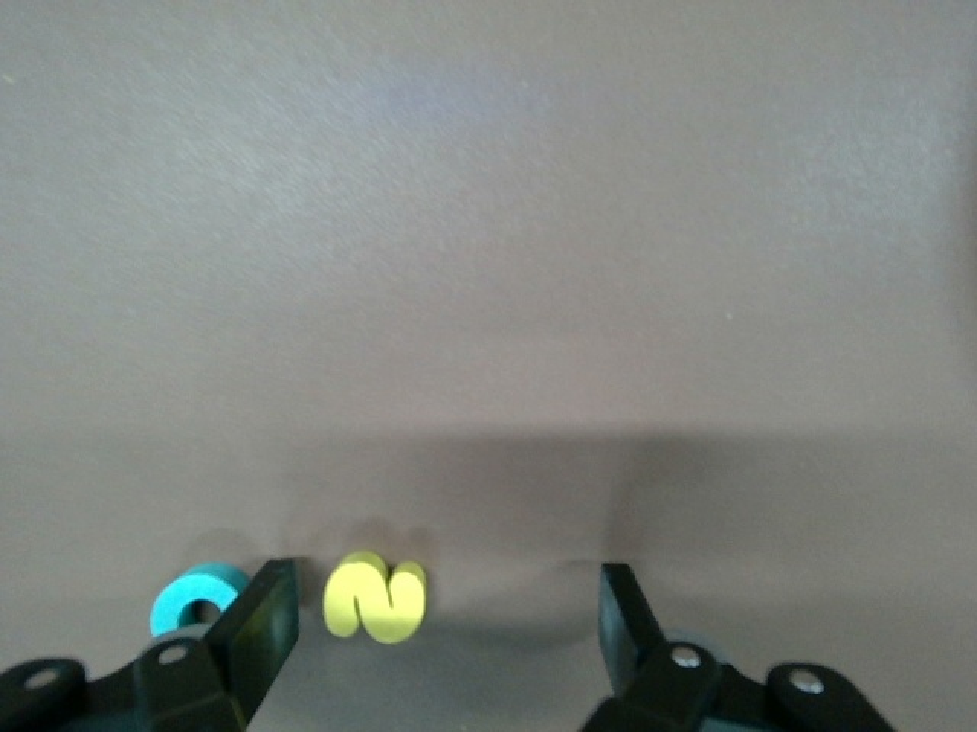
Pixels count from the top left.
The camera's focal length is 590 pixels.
How far left or right of the fingertips is the yellow letter in centimetres? A rough figure will do. Just the number. Use signs: + is right.
-2
